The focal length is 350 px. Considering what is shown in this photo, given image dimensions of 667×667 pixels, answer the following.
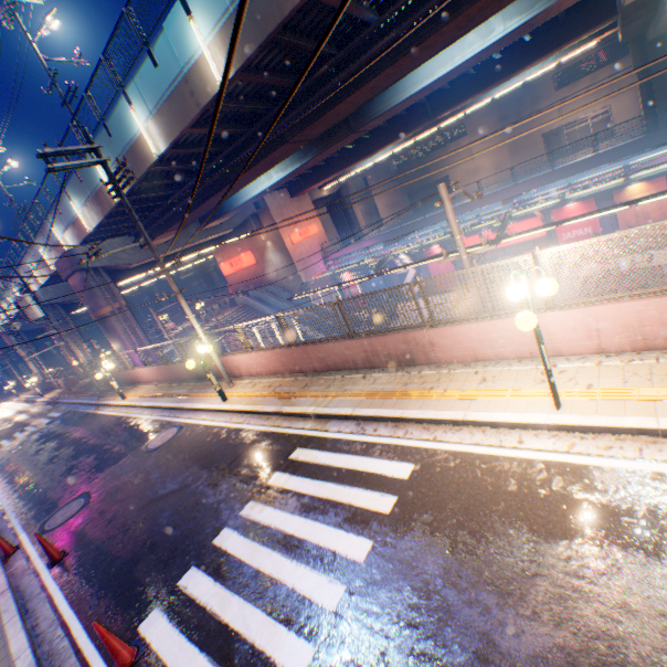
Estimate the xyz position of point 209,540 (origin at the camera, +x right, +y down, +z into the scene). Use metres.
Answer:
(-2.37, 3.96, 6.90)

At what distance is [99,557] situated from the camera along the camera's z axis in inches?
312

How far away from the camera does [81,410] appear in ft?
78.1

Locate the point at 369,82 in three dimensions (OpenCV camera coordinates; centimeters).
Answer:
(123, -857, 1186)

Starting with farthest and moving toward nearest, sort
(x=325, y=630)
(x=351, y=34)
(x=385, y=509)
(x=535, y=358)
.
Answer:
(x=351, y=34)
(x=535, y=358)
(x=385, y=509)
(x=325, y=630)

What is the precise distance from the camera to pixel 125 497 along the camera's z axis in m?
9.97

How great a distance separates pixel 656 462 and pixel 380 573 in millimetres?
3915

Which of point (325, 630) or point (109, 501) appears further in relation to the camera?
point (109, 501)

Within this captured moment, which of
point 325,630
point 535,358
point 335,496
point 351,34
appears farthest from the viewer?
point 351,34

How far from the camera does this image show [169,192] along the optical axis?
19.7 meters

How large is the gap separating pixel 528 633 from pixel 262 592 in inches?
142

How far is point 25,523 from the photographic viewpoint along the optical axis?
11.2 m

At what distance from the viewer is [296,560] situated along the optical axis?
5619 millimetres

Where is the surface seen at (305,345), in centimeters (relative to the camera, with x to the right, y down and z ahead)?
(-91, 38, 1152)

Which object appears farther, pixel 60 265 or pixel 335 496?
pixel 60 265

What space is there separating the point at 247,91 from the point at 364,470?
13246 mm

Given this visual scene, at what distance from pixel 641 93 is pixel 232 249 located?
128ft

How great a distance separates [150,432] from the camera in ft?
45.9

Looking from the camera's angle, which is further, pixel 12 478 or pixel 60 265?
pixel 60 265

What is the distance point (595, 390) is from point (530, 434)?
1.32 m

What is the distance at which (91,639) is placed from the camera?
5959 mm

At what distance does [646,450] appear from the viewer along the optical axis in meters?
4.75

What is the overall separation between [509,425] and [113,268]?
2750cm
